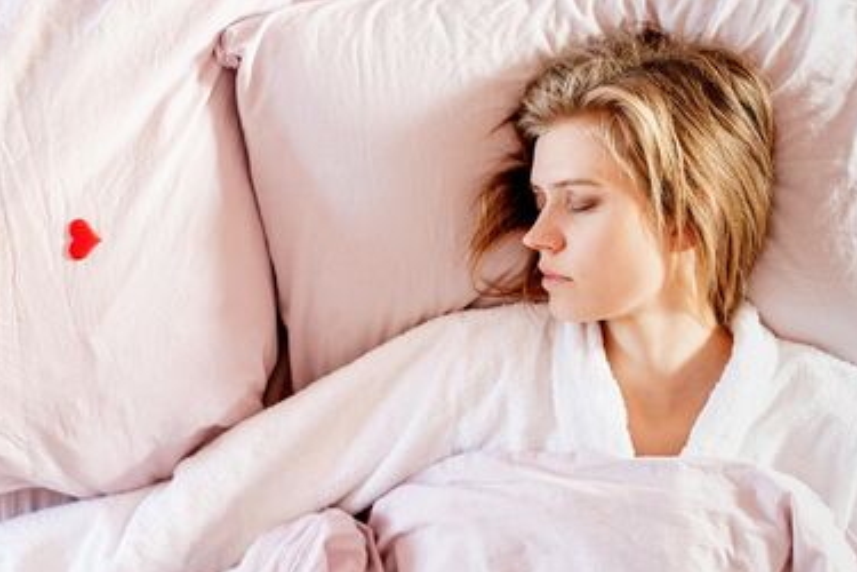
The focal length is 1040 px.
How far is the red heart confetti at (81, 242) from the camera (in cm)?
95.4
